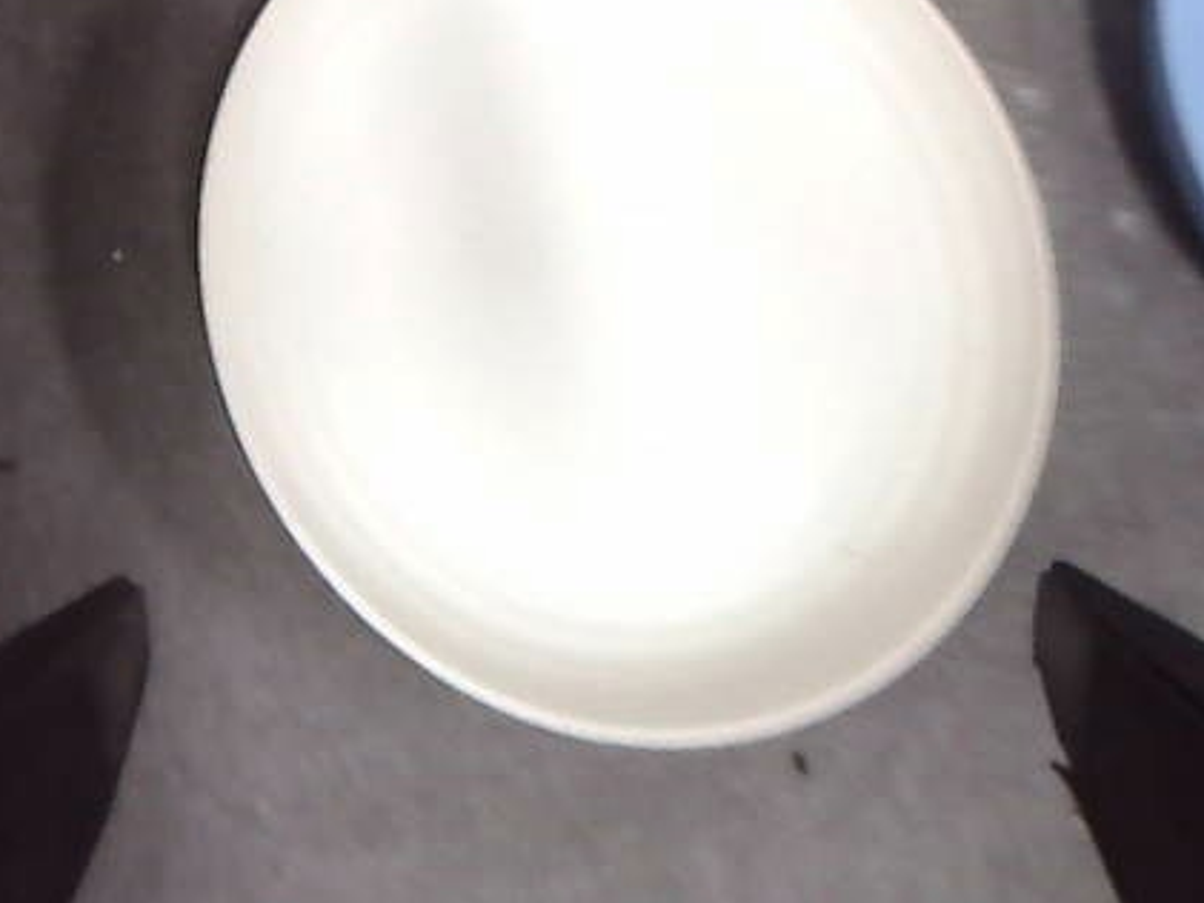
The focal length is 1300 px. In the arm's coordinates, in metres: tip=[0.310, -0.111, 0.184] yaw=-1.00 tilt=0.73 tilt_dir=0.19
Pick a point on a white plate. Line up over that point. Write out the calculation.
White plate: pixel (627, 287)
Spot straight below the gripper: (355, 662)
Error right in the image ≈ 0.059 m
Error up in the image ≈ 0.087 m
Image right, in the arm's axes = (cos(yaw), sin(yaw)) = (cos(-1.00), sin(-1.00)) = (0.540, -0.841)
Image up, in the arm's axes = (-sin(yaw), cos(yaw)) = (0.841, 0.540)
Move = error right × image right + error up × image up = 0.059 × (0.540, -0.841) + 0.087 × (0.841, 0.540) = (0.105, -0.003) m
Target = tip + move = (0.310, -0.111) + (0.105, -0.003) = (0.415, -0.114) m
Distance to move = √(0.105² + (-0.003)²) = 0.105 m
Lined up before moving (within 0.02 m)? 0.105 ≥ 0.02, so no
